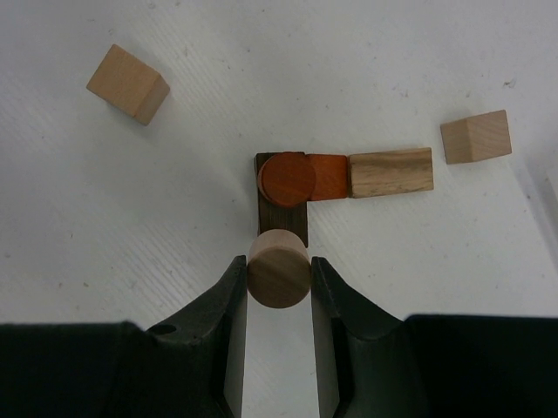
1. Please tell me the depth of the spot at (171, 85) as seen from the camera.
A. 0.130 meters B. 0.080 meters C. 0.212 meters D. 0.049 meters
C. 0.212 meters
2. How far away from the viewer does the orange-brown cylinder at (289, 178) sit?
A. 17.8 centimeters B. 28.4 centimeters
A. 17.8 centimeters
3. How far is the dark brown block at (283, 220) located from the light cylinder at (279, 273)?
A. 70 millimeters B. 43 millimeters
A. 70 millimeters
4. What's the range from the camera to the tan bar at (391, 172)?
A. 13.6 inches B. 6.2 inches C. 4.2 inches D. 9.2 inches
D. 9.2 inches
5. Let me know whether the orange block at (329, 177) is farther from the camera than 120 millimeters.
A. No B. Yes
B. Yes
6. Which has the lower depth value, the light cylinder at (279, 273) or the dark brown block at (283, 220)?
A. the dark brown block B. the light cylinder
B. the light cylinder
